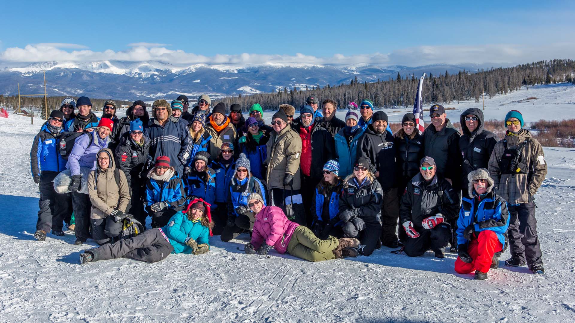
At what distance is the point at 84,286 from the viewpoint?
3705 millimetres

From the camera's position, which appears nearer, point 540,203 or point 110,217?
point 110,217

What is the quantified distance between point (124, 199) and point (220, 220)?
54.8 inches

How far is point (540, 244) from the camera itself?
5.00 metres

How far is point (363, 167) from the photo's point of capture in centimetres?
483

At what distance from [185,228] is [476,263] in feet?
10.9

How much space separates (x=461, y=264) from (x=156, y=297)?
309 cm

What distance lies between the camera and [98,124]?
580 cm

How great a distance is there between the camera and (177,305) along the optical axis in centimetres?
334

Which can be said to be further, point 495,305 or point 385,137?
point 385,137

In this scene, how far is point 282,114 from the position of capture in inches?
216

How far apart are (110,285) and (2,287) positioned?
1018mm

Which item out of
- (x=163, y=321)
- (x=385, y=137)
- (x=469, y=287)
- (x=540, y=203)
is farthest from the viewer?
(x=540, y=203)

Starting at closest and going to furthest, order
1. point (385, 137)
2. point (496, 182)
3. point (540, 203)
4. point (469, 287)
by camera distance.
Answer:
point (469, 287) < point (496, 182) < point (385, 137) < point (540, 203)

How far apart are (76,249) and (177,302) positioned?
2169mm

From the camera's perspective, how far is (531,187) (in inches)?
166

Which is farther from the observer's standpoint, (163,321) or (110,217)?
(110,217)

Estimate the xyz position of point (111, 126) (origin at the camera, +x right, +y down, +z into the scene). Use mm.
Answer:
(-2728, -537, 5984)

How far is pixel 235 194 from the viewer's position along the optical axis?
5.43 meters

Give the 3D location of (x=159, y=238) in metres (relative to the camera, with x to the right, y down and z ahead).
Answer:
(-1.55, 0.94, 4.66)

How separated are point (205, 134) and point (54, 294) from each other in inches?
124

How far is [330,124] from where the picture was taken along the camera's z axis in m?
5.82

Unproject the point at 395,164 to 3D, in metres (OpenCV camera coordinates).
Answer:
(1.46, 0.04, 5.22)
